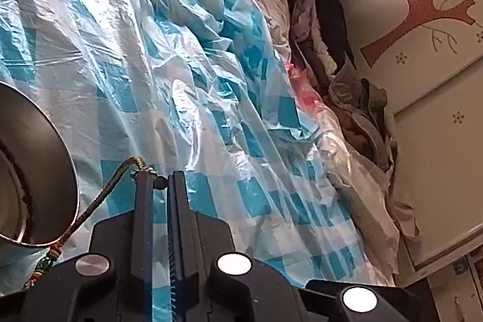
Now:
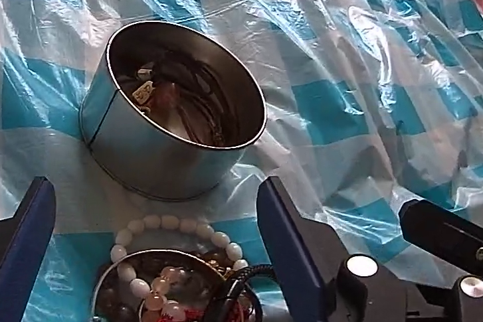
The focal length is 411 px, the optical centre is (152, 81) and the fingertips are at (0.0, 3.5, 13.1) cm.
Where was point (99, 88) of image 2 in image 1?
out of view
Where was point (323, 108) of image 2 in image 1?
[128, 188]
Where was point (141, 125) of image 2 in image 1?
out of view
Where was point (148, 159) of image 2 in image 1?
out of view
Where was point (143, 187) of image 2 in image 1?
out of view
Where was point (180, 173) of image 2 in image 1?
out of view
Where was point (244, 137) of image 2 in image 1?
[48, 235]
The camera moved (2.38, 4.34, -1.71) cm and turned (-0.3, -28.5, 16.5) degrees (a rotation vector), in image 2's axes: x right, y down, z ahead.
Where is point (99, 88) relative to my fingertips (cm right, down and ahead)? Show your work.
Same point in image 1: out of view, so can't triangulate
Depth: about 21.0 cm
Right of the camera = (x - centre x) * depth / focal length = (99 - 152) * 21.0 / 411 = -2.7 cm
Down from the camera = (y - centre y) * depth / focal length = (88 - 81) * 21.0 / 411 = 0.4 cm
From the fingertips = (right, down, depth) - fingertips = (-2.7, 0.4, 21.0) - (0.0, 3.5, 13.1) = (-2.7, -3.1, 7.9) cm
Between the fingers? no
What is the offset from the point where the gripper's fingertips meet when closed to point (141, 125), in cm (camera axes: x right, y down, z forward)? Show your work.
Same point in image 1: out of view, so can't triangulate
Depth: about 19.1 cm
Right of the camera = (x - centre x) * depth / focal length = (141 - 152) * 19.1 / 411 = -0.5 cm
Down from the camera = (y - centre y) * depth / focal length = (125 - 81) * 19.1 / 411 = 2.0 cm
From the fingertips = (right, down, depth) - fingertips = (-0.5, 2.0, 19.1) - (0.0, 3.5, 13.1) = (-0.5, -1.5, 6.0) cm
Between the fingers? no
